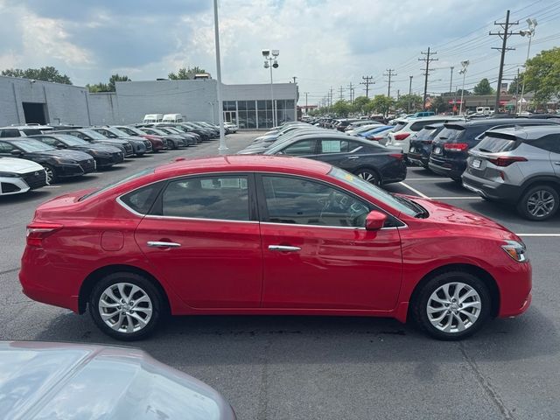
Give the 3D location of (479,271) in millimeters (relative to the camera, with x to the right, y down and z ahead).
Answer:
(1758, 542, 3533)

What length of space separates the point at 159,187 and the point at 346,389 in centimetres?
228

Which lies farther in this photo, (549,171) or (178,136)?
(178,136)

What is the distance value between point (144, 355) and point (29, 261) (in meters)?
2.26

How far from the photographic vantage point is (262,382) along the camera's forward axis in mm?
3072

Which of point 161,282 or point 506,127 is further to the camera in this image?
point 506,127

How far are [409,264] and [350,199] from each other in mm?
741

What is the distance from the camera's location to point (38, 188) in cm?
1122

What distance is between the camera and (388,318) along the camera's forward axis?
155 inches

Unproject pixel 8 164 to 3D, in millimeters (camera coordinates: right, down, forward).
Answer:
(-7146, -1185, 10570)

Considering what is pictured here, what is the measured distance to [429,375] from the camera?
10.2ft

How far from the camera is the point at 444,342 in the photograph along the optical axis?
357cm

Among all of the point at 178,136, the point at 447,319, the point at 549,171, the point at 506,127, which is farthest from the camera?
the point at 178,136

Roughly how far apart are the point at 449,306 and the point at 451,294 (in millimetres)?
108

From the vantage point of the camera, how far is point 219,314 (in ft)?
12.0

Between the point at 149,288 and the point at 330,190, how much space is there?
1817 mm

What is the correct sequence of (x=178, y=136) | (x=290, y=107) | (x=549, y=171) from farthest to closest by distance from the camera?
1. (x=290, y=107)
2. (x=178, y=136)
3. (x=549, y=171)

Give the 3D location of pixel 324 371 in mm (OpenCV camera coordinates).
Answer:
(350, 1280, 3186)

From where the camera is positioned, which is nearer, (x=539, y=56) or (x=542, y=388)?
(x=542, y=388)

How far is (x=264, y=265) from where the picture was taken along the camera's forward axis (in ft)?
11.2

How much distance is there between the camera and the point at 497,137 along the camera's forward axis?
809 centimetres

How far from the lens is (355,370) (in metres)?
3.19

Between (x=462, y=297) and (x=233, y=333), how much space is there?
209cm
